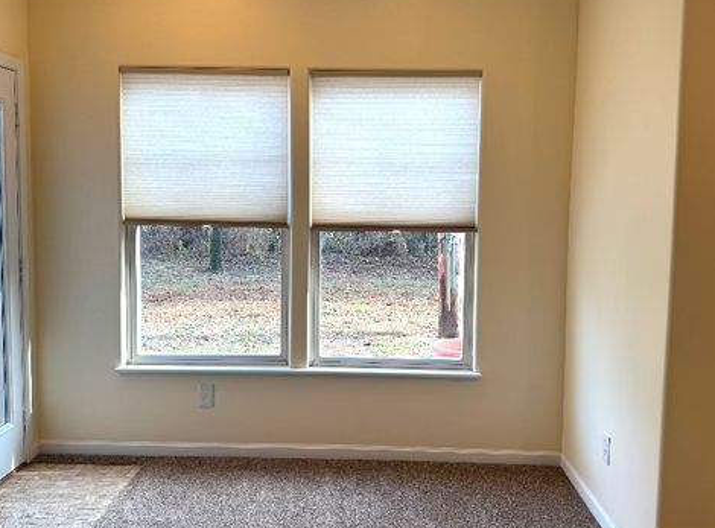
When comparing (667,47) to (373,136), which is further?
(373,136)

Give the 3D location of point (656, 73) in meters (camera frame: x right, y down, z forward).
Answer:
(1.10, -0.70, 2.21)

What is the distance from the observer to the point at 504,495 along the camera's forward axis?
2944 millimetres

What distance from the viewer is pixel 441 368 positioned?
3.31 metres

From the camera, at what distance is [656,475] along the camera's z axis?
7.27 ft

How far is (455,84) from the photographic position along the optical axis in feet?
10.1

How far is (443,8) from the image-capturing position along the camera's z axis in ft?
9.87

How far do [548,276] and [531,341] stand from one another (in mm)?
358

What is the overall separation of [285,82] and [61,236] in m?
1.43

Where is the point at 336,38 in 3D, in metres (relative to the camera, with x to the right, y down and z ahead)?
(-0.11, -1.15, 3.02)

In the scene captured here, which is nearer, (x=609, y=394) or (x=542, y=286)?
(x=609, y=394)

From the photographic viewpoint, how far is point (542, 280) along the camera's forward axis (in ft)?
10.4

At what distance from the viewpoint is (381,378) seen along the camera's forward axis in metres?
3.23

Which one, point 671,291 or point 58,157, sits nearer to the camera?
point 671,291

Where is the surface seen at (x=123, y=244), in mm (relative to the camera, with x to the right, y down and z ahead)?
(-1245, -106, 3171)

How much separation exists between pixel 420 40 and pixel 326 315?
5.00 feet

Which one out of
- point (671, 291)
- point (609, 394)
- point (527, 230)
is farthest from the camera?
point (527, 230)

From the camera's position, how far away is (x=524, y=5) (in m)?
3.00

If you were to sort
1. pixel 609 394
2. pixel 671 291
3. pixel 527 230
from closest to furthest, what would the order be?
pixel 671 291, pixel 609 394, pixel 527 230

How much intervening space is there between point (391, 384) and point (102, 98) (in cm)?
213

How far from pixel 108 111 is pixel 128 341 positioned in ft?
4.05

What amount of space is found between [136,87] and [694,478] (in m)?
3.01

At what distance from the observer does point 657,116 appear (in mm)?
2198
